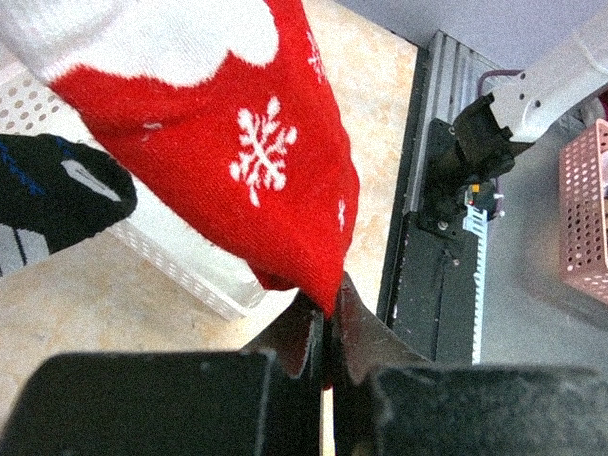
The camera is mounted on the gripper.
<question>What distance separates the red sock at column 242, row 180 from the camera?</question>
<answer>about 0.078 m</answer>
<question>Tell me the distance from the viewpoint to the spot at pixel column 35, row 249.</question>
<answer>about 0.253 m</answer>
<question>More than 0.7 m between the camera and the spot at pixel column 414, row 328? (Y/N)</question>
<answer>N</answer>
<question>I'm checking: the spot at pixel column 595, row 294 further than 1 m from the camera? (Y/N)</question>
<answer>N</answer>
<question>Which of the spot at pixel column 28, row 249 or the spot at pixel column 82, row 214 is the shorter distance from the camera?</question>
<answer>the spot at pixel column 28, row 249</answer>
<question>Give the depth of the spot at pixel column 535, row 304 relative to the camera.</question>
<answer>about 0.564 m</answer>
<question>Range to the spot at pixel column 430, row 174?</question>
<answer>about 0.578 m</answer>
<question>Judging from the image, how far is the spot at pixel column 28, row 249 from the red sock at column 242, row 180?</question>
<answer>about 0.228 m</answer>
